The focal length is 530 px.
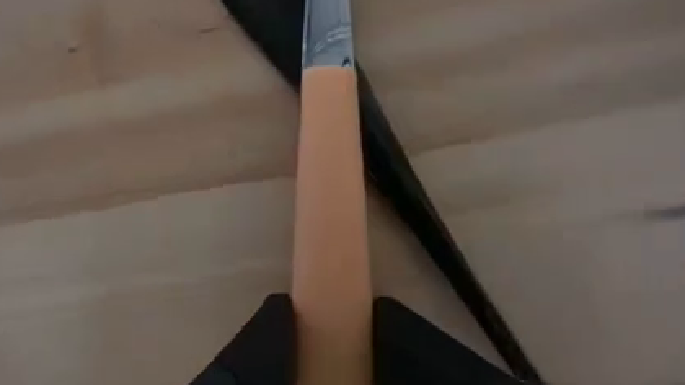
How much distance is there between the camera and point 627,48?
10.7 cm

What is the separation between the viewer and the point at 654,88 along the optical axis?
4.26 inches

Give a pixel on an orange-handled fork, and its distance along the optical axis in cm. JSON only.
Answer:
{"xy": [331, 181], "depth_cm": 9.7}

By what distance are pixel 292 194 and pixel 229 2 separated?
0.038m

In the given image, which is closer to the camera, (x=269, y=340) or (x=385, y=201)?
(x=269, y=340)

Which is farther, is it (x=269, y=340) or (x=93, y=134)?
(x=93, y=134)

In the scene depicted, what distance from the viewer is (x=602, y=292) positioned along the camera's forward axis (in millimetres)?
110

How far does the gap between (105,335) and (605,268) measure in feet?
0.339

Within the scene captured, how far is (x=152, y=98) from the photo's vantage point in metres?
0.102

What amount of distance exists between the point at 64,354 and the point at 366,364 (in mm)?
64

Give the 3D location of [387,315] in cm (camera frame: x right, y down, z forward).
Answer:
(0.8, 2.2, 9.4)

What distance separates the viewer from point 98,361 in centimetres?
10.5

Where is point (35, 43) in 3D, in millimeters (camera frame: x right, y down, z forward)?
(-60, -29, 100)

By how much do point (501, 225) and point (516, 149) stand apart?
0.015m

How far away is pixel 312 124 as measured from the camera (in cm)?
9.8

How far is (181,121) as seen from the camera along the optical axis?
103mm

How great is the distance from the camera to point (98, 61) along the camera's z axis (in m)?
0.101
